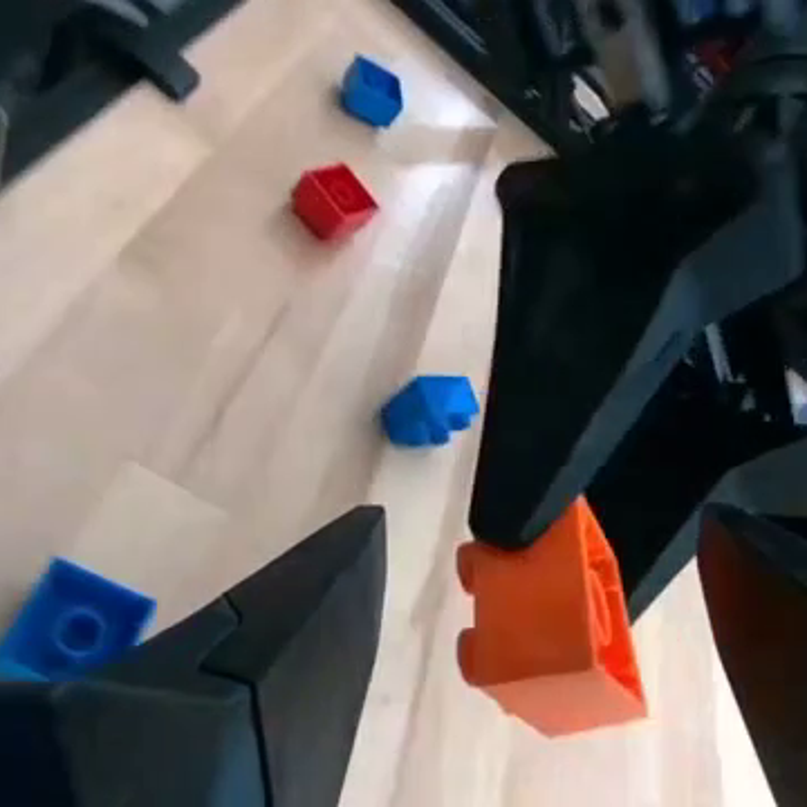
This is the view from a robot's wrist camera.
### Is the small orange block at <543, 653> farther from the left or right edge of the photo?
left

### After swapping the small orange block at <543, 653> with the red block at <335, 205>, is the small orange block at <543, 653> on the right or left side of the red block at <335, 205>, as seen by the camera?
left

### With one ping from a sonar on the camera, would it pick up the echo off the small orange block at <543, 653> before the one off the red block at <335, 205>?
yes

